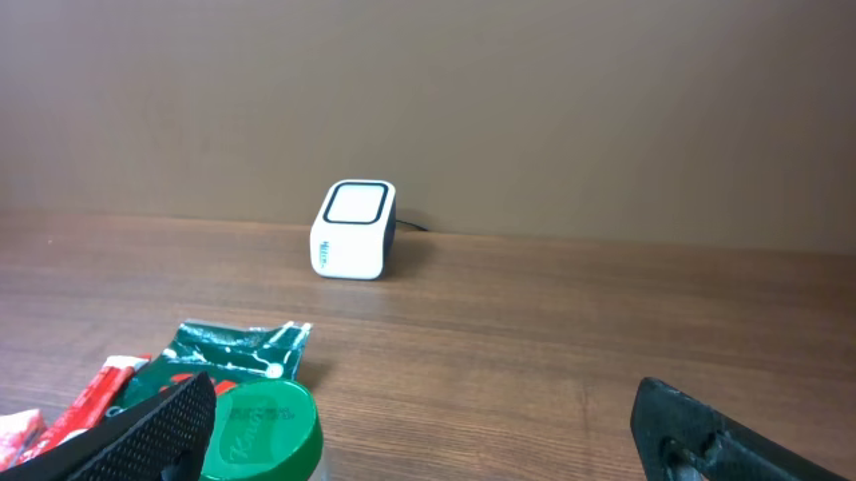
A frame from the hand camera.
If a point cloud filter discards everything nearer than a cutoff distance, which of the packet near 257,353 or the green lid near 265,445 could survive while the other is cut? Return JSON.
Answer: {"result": "the packet"}
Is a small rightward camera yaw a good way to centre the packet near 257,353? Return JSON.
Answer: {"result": "no"}
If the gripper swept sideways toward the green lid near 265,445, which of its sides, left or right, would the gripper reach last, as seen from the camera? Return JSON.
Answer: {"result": "left"}
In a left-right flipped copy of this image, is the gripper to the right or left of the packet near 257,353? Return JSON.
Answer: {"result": "left"}
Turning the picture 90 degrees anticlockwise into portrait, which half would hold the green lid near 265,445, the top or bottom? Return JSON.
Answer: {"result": "bottom"}
